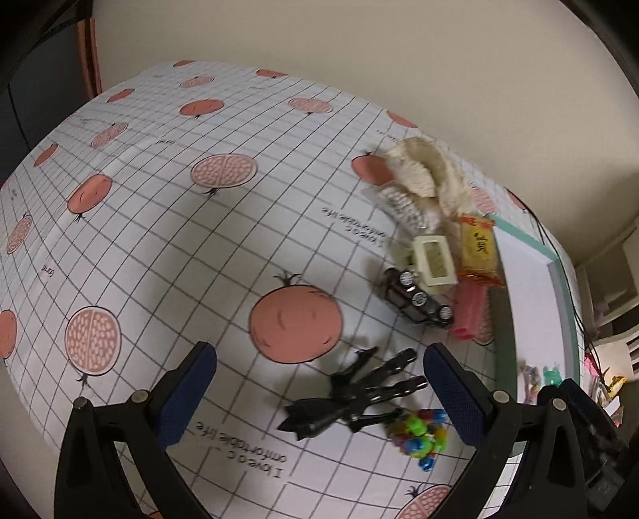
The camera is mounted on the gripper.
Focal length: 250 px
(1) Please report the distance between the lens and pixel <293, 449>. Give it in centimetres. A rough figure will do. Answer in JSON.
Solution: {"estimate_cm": 14}
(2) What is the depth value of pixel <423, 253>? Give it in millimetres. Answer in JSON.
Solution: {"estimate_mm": 211}
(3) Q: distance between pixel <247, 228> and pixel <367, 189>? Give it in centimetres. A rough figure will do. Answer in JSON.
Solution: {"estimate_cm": 15}
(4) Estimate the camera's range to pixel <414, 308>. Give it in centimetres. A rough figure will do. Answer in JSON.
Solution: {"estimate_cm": 18}
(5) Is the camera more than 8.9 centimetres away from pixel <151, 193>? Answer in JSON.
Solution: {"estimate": true}
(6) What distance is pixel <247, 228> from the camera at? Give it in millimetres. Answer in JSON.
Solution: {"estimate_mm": 213}
